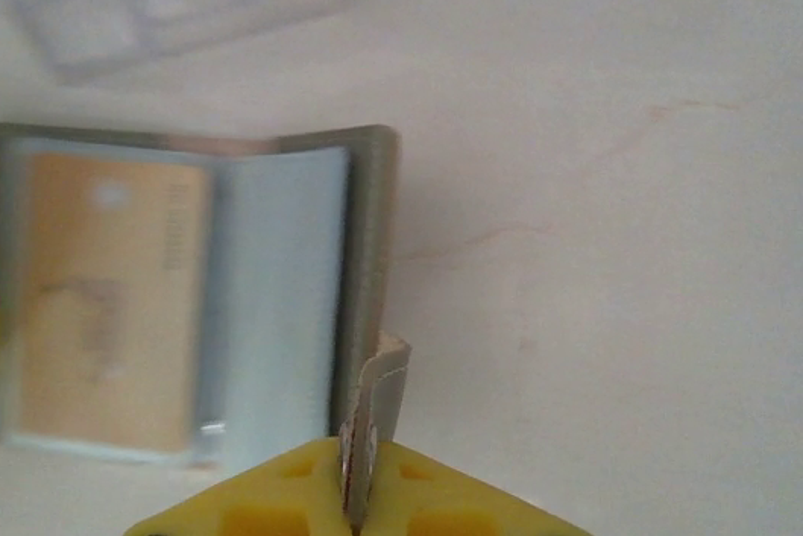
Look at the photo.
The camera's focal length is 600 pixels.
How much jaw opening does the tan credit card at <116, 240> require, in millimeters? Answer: 55
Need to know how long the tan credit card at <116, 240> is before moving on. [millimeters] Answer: 89
